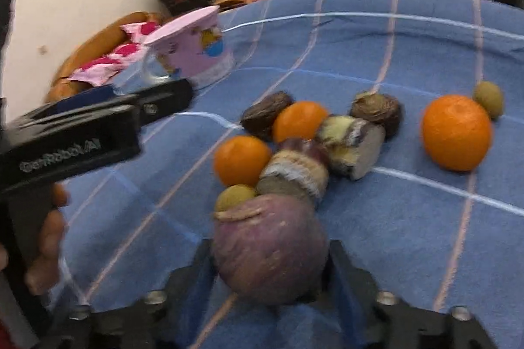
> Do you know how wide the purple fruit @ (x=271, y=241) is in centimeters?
4.3 centimetres
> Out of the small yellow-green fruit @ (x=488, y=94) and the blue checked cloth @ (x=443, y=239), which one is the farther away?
The small yellow-green fruit
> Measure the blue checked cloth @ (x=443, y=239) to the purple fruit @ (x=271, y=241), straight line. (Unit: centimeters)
8.9 centimetres
